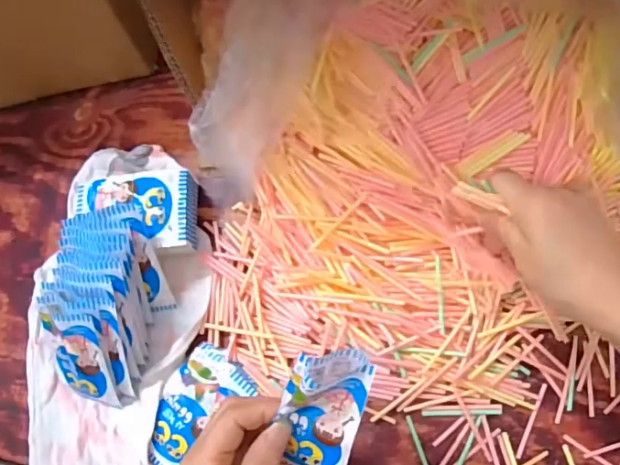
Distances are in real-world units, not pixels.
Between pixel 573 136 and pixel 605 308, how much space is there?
0.189 meters

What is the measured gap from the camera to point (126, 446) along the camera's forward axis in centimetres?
43.1

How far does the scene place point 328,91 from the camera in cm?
43.9

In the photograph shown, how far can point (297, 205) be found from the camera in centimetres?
44.9

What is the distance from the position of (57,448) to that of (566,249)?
1.438 ft

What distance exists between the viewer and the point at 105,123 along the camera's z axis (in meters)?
0.569

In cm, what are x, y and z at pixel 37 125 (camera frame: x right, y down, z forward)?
(-31.1, -12.7, 58.7)

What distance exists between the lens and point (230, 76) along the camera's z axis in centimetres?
39.3

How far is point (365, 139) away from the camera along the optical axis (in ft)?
1.447

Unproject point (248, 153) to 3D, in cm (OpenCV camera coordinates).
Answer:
(-4.9, -6.3, 44.5)

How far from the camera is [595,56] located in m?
0.408

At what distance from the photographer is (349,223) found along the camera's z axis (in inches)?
17.34

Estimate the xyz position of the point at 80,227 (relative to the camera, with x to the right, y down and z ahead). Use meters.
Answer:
(-0.186, -0.008, 0.435)

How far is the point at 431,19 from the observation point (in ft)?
1.451
